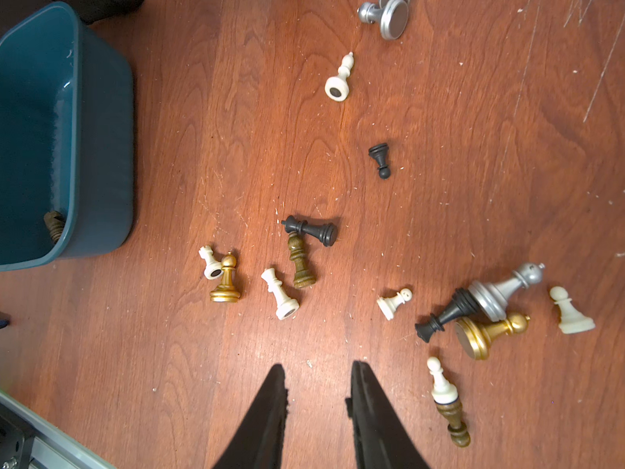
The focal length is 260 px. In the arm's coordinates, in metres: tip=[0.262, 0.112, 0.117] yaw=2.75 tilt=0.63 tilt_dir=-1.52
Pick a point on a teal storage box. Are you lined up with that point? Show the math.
Teal storage box: at (93, 163)
Spot straight below the gripper: (367, 318)
Offset right in the picture ~ -0.246 m
Offset up in the picture ~ 0.122 m
Picture right, in the arm's axes = (cos(yaw), sin(yaw)) = (cos(2.75), sin(2.75)) = (-0.924, 0.382)
Picture up, in the arm's axes = (-sin(yaw), cos(yaw)) = (-0.382, -0.924)
Move = offset right * picture right + offset up * picture up = -0.246 * (-0.924, 0.382) + 0.122 * (-0.382, -0.924) = (0.181, -0.207) m
Target = tip + move = (0.262, 0.112) + (0.181, -0.207) = (0.443, -0.095) m
Length of the move = sqrt(0.181**2 + (-0.207)**2) = 0.275 m
Lined up (within 0.02 m)? 0.275 >= 0.02, so no
